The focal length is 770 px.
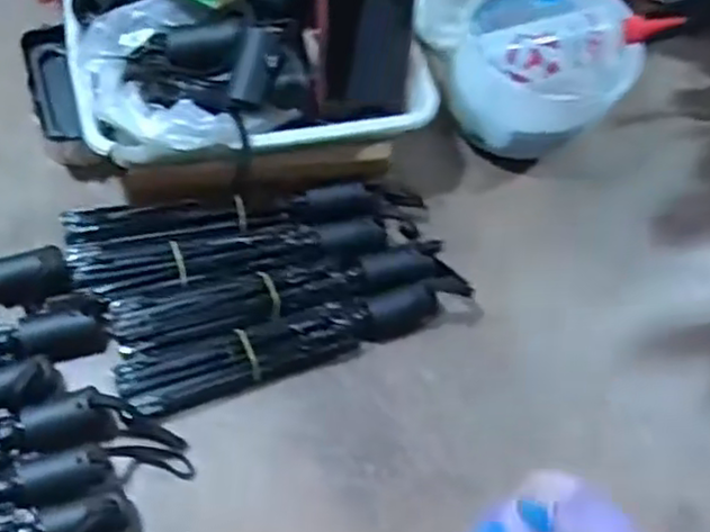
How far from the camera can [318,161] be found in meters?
0.695

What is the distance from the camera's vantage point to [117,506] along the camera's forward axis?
51.9 cm

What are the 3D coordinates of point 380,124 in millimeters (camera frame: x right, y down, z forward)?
(18, -118, 673)

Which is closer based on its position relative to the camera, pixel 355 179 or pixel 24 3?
pixel 355 179

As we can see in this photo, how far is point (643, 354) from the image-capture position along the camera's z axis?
0.718 metres

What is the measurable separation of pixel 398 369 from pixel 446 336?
51mm

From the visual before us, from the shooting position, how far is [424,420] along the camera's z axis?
0.651 m

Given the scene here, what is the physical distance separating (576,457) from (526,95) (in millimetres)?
305

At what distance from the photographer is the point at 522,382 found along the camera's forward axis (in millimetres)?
691

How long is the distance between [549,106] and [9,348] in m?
0.494

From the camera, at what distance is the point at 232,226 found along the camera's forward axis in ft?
2.205

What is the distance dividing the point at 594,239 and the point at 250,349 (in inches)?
13.26

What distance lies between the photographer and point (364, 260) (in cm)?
66.7

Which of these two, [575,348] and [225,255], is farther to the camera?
[575,348]

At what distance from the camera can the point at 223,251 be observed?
0.651 metres

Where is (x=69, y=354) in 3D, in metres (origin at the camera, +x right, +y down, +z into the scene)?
(-0.236, 0.073, 0.609)

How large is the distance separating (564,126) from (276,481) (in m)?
0.393

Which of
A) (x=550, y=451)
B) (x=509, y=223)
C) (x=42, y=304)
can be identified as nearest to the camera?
(x=42, y=304)

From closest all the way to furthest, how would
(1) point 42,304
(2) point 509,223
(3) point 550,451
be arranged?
1. (1) point 42,304
2. (3) point 550,451
3. (2) point 509,223

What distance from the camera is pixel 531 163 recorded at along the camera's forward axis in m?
0.799

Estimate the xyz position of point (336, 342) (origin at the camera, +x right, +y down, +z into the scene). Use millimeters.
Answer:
(-16, 63, 637)

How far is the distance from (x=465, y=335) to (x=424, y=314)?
0.154 ft
